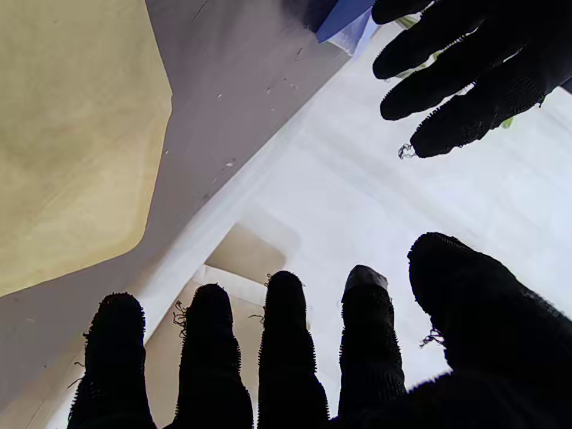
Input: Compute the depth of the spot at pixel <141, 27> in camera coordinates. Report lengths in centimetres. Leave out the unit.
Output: 14.2
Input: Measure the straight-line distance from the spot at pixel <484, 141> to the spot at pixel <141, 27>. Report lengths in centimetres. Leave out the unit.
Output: 83.9
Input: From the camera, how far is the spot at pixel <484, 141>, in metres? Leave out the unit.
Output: 0.779
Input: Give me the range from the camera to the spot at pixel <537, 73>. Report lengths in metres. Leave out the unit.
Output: 0.144
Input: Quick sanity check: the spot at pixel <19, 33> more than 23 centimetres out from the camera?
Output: No
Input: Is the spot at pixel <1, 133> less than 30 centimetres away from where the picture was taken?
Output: Yes
